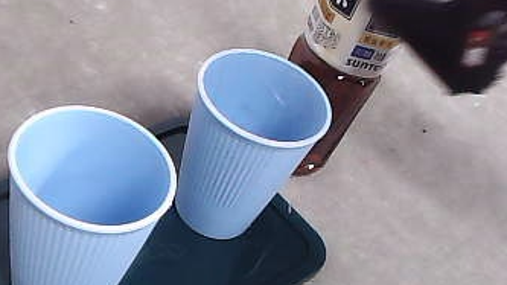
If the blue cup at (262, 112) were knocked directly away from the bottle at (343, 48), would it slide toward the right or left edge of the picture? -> Left.
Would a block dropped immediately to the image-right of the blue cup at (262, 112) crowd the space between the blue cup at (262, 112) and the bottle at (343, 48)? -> Yes.
